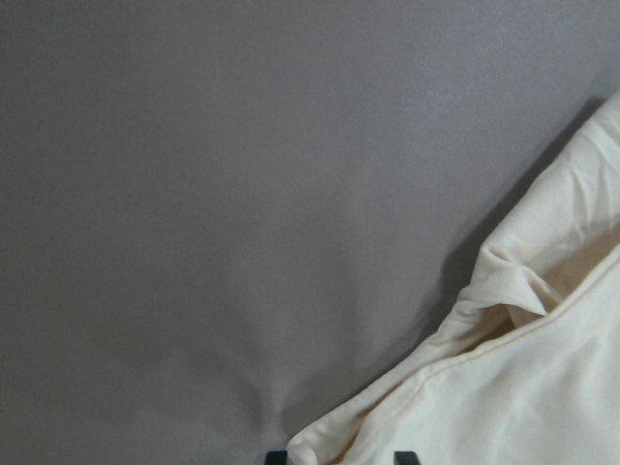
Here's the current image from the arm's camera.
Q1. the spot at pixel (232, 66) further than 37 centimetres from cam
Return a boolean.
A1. False

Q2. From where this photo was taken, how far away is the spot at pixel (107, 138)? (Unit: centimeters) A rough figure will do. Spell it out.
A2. Sixteen centimetres

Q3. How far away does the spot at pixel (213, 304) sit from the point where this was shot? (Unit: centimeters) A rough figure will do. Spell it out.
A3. Sixteen centimetres

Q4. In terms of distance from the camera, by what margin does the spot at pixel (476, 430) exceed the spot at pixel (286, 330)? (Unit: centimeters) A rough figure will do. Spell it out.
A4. Three centimetres

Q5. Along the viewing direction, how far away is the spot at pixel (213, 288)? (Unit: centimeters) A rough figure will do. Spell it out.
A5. Sixteen centimetres

